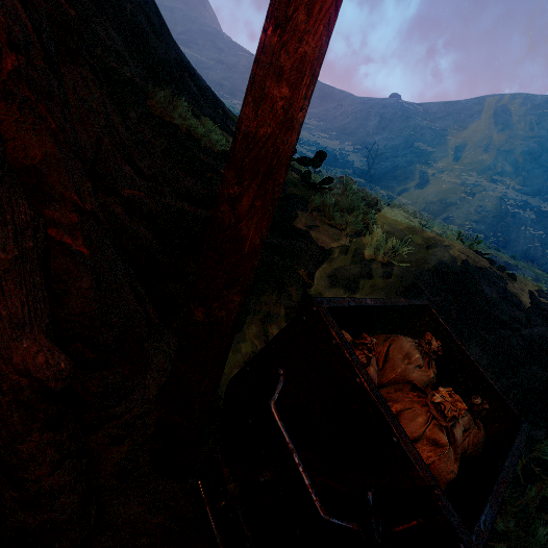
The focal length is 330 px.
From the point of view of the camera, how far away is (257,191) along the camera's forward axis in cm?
143

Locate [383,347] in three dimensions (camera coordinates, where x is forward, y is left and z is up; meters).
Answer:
(1.95, -0.66, -0.44)

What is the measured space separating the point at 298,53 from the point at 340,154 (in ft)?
220

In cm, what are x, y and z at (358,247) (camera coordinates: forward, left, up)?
(380, -98, 30)

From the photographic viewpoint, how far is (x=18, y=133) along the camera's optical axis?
1498mm

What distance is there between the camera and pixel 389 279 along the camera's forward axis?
3579 millimetres

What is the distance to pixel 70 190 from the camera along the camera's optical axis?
1750 millimetres

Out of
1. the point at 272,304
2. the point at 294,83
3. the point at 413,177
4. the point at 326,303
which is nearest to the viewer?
the point at 294,83

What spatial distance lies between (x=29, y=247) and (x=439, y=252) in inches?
173

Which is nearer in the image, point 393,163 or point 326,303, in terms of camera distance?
point 326,303

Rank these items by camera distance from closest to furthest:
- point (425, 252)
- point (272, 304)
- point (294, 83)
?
point (294, 83)
point (272, 304)
point (425, 252)

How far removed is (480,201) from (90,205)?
53.5 metres

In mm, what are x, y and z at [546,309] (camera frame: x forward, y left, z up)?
(4987, -4234, -561)

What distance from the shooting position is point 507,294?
4.40 metres

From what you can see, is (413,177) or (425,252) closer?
(425,252)

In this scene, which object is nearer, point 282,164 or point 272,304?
point 282,164

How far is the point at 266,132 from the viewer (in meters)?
1.36

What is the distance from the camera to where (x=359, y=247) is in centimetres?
380

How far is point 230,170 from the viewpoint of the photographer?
1414 mm

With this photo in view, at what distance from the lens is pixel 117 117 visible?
8.80ft

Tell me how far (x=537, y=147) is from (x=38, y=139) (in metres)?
81.8

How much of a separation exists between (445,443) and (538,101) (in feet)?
329

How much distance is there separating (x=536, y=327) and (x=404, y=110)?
86.0 meters
